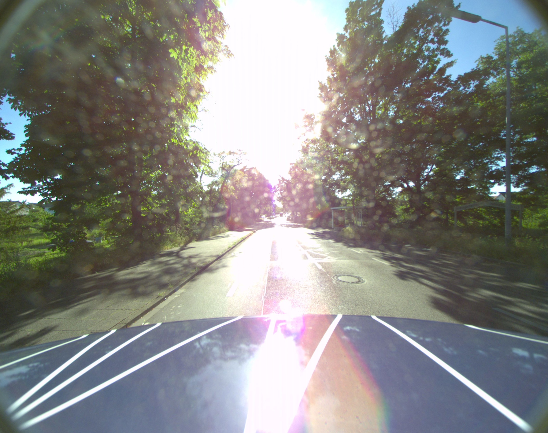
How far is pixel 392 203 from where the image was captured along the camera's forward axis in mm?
31850

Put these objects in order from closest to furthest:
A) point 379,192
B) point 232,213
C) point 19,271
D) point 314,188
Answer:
point 19,271, point 314,188, point 379,192, point 232,213

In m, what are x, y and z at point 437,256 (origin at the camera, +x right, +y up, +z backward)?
(6.44, -1.52, -7.62)

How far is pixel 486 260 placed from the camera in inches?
252

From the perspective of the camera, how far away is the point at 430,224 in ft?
67.3

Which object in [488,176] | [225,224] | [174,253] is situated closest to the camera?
[174,253]

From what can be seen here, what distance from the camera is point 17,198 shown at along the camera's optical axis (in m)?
6.68

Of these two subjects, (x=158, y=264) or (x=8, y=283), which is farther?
(x=158, y=264)

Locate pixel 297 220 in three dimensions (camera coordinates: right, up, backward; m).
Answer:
(5.57, -0.57, -48.51)

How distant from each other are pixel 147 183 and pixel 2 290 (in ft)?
29.0

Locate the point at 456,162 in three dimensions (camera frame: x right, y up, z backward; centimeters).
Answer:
(827, 256, -878)

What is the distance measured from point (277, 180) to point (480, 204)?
123ft

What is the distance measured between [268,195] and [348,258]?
3721 cm

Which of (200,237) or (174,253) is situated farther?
(200,237)

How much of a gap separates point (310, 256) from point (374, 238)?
610 centimetres

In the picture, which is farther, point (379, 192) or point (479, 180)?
point (379, 192)

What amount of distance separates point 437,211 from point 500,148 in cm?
972

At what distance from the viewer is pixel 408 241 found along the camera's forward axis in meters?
10.5

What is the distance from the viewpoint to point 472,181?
1226 cm

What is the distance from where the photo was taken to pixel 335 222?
65.7ft

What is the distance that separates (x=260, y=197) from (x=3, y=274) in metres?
39.3

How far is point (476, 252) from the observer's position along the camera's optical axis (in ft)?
22.9

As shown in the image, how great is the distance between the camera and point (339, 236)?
14.8 m
